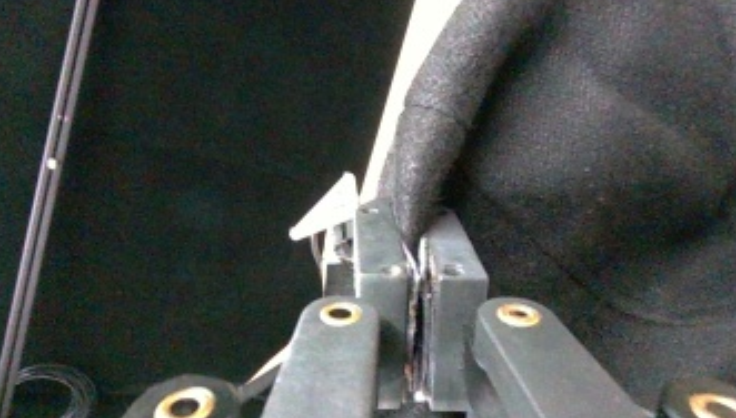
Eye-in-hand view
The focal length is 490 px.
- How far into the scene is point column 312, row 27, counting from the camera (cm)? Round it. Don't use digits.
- One hundred twenty-seven centimetres
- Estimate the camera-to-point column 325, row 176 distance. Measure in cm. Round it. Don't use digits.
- One hundred forty-two centimetres
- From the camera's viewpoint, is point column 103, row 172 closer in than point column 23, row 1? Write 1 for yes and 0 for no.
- 0
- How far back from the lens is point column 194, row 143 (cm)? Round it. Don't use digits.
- One hundred twenty-four centimetres
